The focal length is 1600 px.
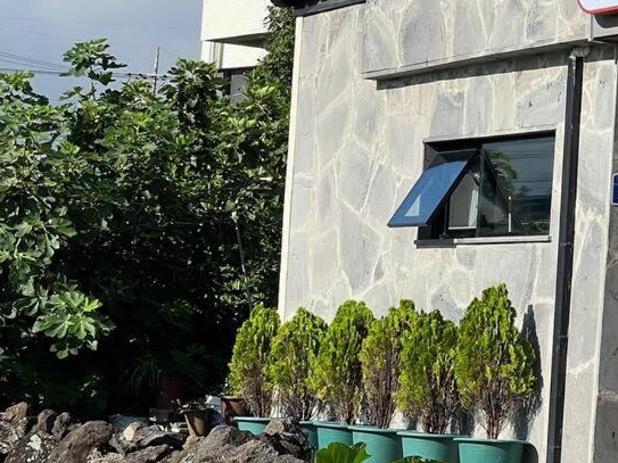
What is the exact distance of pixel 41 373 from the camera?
1612 centimetres

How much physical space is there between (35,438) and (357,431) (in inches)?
98.8

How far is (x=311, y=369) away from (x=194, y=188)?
4240 millimetres

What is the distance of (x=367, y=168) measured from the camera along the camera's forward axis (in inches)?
560

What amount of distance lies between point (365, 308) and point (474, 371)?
1.82 meters

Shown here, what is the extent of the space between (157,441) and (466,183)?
142 inches

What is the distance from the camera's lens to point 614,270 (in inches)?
449

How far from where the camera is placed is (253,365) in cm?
1444

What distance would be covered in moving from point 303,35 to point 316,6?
427 millimetres

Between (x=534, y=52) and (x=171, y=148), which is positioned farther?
(x=171, y=148)

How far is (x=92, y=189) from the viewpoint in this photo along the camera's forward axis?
16060mm

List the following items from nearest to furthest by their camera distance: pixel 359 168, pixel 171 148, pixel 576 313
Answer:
pixel 576 313 → pixel 359 168 → pixel 171 148

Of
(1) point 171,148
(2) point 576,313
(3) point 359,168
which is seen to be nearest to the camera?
(2) point 576,313

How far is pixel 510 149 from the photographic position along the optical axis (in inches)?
499

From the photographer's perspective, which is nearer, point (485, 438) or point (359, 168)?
point (485, 438)

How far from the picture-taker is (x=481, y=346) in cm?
1202

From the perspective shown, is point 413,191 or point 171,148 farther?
point 171,148

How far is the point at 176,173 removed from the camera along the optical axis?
17.7 metres

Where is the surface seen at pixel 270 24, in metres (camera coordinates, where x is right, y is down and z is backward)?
(-0.49, -2.64, -20.43)

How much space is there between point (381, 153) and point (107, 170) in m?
4.05

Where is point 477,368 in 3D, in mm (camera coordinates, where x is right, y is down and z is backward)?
(1267, 1028, -12043)

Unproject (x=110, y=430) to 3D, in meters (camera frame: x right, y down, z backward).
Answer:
(-1.45, 1.46, -11.91)

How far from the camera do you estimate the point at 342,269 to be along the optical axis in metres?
14.3
